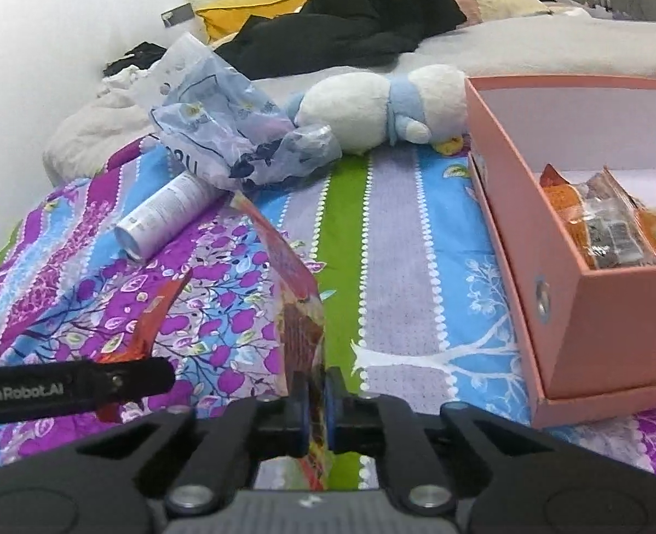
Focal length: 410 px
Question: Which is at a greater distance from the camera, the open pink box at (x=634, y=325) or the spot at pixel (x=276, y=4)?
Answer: the spot at pixel (x=276, y=4)

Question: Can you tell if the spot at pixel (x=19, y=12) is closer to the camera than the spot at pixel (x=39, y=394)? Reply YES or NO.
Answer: NO

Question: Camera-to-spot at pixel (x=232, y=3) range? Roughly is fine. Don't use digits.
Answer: sixty inches

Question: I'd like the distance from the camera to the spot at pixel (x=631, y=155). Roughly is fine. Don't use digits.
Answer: fourteen inches

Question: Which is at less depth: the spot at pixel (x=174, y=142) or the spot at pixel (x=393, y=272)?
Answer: the spot at pixel (x=393, y=272)

